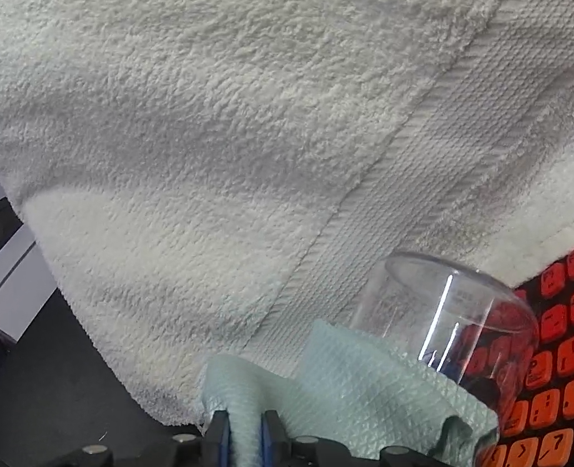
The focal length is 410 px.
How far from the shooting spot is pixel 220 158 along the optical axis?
248 millimetres

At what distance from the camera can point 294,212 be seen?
252 mm

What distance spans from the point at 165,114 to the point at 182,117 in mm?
11

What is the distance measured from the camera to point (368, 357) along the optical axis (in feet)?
0.420

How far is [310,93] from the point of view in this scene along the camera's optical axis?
0.203m

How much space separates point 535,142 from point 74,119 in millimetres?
281

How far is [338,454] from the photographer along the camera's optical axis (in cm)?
8.2

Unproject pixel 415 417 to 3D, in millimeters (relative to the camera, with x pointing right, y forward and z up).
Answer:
(40, 109, -53)

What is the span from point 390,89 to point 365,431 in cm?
15.4

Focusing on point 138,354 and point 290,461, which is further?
point 138,354

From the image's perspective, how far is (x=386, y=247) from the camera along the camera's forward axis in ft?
0.782

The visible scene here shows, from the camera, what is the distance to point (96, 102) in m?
0.235

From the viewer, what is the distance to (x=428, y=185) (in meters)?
0.209

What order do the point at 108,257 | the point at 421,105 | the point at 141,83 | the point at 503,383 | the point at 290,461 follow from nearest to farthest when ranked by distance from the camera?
the point at 290,461 < the point at 503,383 < the point at 421,105 < the point at 141,83 < the point at 108,257

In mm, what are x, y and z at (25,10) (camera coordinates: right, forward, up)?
(-157, 197, 155)

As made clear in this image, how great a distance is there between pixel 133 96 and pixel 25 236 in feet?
1.445

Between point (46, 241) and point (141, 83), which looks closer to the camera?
point (141, 83)

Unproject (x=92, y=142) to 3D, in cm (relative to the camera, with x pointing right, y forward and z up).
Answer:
(-13.7, 27.2, 7.2)

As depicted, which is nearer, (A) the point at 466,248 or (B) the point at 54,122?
(A) the point at 466,248

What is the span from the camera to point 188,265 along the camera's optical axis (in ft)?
0.948

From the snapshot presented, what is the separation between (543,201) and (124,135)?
0.832ft

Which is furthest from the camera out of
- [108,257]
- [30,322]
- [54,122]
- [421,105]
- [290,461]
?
[30,322]

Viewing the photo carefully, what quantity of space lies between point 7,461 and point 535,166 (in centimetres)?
56.7
